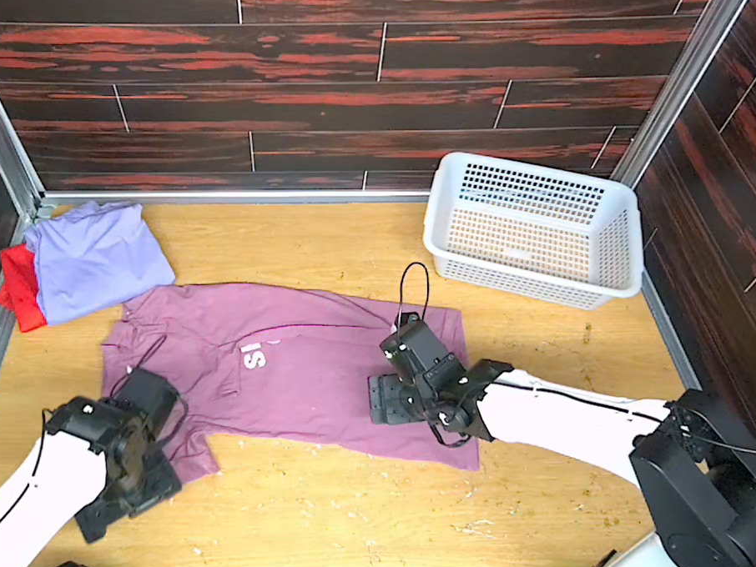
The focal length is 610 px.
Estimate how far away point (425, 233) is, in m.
1.041
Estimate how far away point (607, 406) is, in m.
0.531
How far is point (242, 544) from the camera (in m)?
0.829
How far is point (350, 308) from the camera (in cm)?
104.0
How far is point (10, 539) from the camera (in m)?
0.472
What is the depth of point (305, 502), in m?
0.860
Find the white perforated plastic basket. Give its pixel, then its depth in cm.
(548, 234), 115.9 cm
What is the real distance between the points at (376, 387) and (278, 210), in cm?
48.7
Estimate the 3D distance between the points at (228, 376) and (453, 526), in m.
0.393
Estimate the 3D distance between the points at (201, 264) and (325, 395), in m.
0.342
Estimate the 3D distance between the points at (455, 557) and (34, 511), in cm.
56.7
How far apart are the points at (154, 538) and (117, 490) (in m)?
0.219
